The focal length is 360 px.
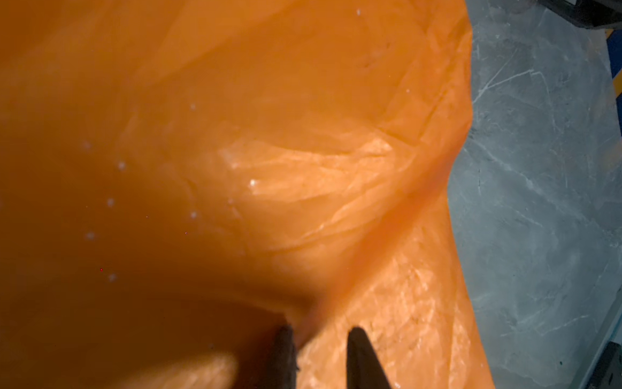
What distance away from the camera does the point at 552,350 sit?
359 millimetres

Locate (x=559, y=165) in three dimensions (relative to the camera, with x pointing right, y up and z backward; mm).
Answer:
(258, 30, -364)

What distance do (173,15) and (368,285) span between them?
0.095 metres

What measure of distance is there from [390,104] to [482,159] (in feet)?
0.695

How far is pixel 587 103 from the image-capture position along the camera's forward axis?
40.4 cm

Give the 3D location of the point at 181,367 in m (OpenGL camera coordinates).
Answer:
(-0.031, -0.038, -0.093)

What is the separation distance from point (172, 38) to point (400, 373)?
11.5 cm

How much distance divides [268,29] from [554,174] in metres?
0.376

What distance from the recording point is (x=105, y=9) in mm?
65

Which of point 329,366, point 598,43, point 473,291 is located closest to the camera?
point 329,366

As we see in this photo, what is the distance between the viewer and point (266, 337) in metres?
0.104

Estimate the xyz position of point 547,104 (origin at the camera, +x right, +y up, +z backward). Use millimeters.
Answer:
(238, 85, -345)

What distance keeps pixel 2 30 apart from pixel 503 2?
347 mm

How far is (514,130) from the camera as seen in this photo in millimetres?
309

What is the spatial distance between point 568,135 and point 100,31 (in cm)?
44.3

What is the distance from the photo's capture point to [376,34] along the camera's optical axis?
0.097m

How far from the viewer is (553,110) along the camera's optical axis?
1.160 feet

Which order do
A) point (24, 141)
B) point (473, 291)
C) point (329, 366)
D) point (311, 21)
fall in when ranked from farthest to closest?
1. point (473, 291)
2. point (329, 366)
3. point (311, 21)
4. point (24, 141)

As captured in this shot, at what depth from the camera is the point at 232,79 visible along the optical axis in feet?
0.259

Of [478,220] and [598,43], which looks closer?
[478,220]

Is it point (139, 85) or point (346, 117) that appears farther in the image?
point (346, 117)

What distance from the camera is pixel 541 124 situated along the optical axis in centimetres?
33.9

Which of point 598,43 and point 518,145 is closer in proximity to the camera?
point 518,145
